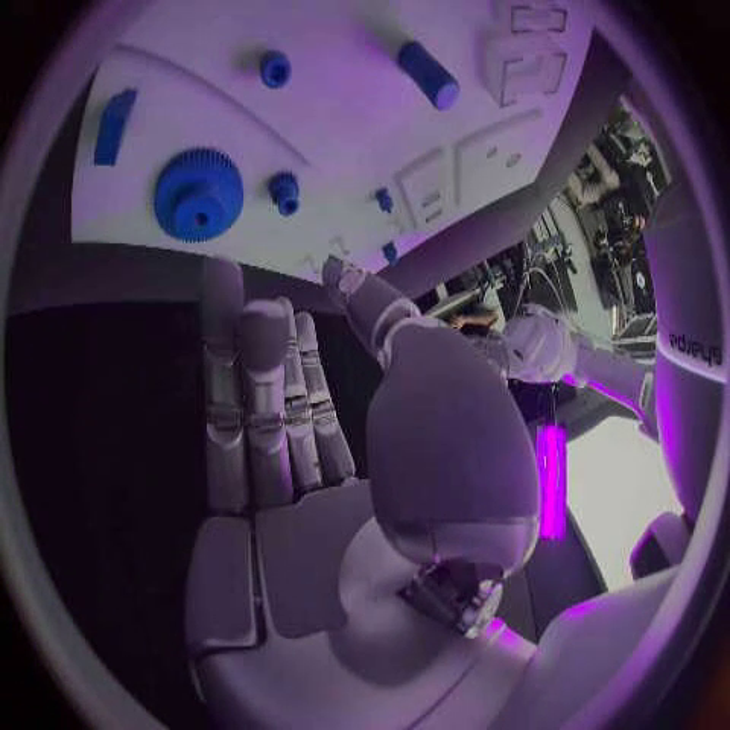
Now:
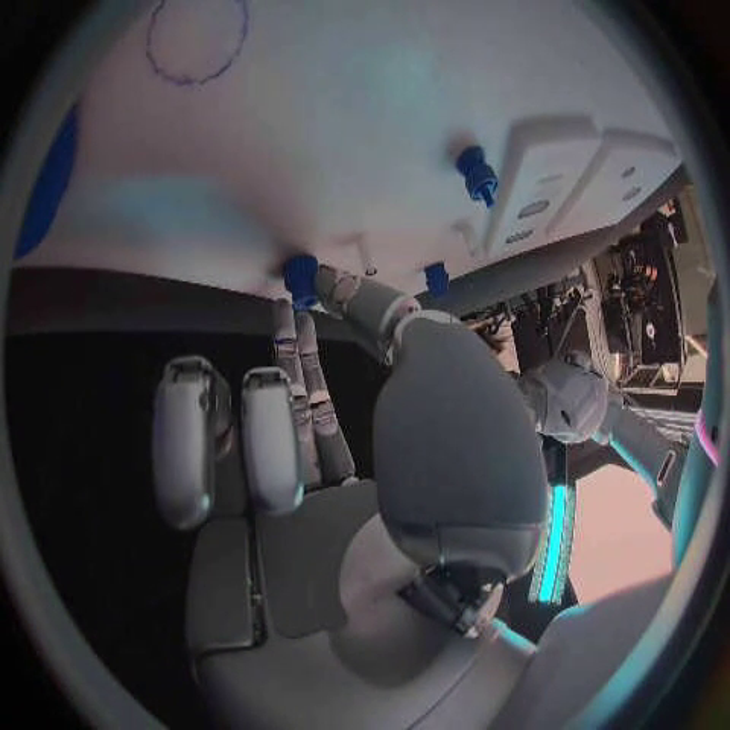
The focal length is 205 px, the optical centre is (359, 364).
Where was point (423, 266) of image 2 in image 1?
[381, 247]
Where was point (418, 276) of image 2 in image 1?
[379, 254]
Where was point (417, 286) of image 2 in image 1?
[381, 262]
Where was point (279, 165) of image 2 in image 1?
[303, 218]
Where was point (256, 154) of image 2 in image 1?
[296, 215]
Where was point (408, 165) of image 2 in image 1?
[352, 206]
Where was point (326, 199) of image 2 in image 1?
[321, 226]
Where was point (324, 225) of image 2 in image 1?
[321, 236]
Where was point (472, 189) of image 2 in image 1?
[380, 208]
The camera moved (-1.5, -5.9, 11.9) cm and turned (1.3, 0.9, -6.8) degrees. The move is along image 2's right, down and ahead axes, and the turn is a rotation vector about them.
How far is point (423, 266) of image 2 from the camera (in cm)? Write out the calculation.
Same point in image 1: (381, 247)
Lens distortion: too large to triangulate
Depth by eye ≈ 16.8 cm
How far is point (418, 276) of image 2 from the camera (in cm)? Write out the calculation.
Same point in image 1: (379, 254)
Lens distortion: too large to triangulate
Depth by eye ≈ 18.6 cm
